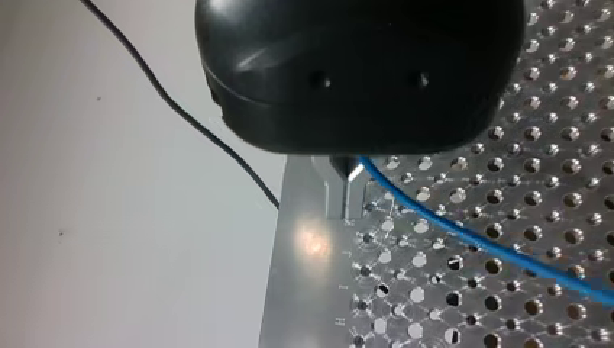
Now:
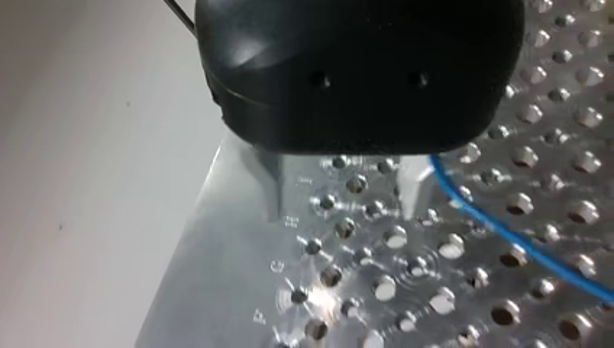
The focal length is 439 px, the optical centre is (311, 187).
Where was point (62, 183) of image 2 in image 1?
[52, 189]
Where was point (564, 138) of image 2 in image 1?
[519, 250]
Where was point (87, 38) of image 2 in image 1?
[40, 33]
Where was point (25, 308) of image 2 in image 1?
[45, 313]
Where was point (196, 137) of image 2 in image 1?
[176, 128]
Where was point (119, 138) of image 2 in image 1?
[98, 137]
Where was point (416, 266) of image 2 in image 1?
out of view
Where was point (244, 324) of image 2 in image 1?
out of view
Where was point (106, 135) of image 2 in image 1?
[84, 136]
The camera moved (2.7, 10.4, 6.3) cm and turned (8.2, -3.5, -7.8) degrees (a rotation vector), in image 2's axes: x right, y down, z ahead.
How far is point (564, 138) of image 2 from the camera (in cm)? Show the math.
In image 1: (519, 250)
Lens distortion: small
With the camera's turn undone = (519, 250) rotated by (-8.2, 3.5, 7.8) degrees = (546, 351)
Shift in y = 351 - 138 = 213 px
Pixels from centre = 351 - 187 = 164 px
Depth = (focal length × move down - pixels from centre × move ahead) / shift = (439 × 10.4 - 164 × 6.3) / 213 = (4565.6 - 1033.2) / 213 = 3532.4 / 213 = 16.6 cm
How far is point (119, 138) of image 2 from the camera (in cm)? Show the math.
In image 1: (98, 137)
Lens distortion: small
With the camera's turn undone = (98, 137) rotated by (-8.2, 3.5, 7.8) degrees = (136, 175)
Shift in y = 175 - 138 = 37 px
Pixels from centre = 175 - 187 = -12 px
Depth = (focal length × move down - pixels from centre × move ahead) / shift = (439 × 10.4 - (-12) × 6.3) / 37 = (4565.6 - (-75.6)) / 37 = 4641.2 / 37 = 125.4 cm
